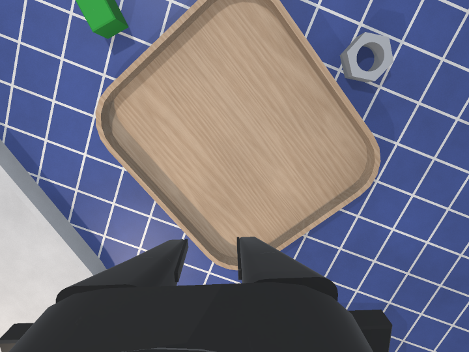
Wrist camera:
[INFO] closer to fingertips, the tray @ <238, 128> vs the block @ <103, 17>: the tray
[INFO] the nut @ <379, 53> offset from gripper (L/R): 12.6 centimetres right
[INFO] hand lateral shift for the surface at <467, 296>: 24.9 centimetres right
[INFO] the surface at <48, 268> L/R of the gripper: left
[INFO] end-effector offset to the surface at <141, 0>: 6.3 centimetres left, 13.6 centimetres up, 14.6 centimetres forward
[INFO] the nut @ <379, 53> forward separation from the gripper tips along the gripper's axis: 12.8 centimetres
